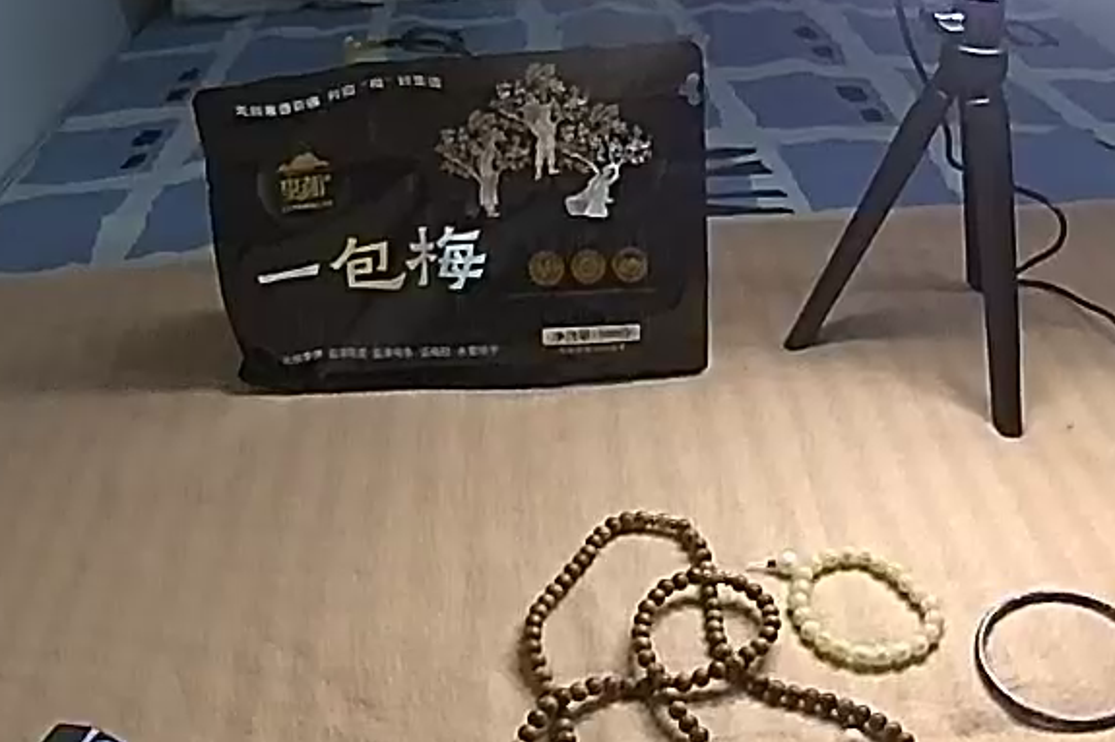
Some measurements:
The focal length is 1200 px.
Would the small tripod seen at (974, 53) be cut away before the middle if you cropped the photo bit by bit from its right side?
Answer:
yes
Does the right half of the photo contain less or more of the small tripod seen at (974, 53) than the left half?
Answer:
more
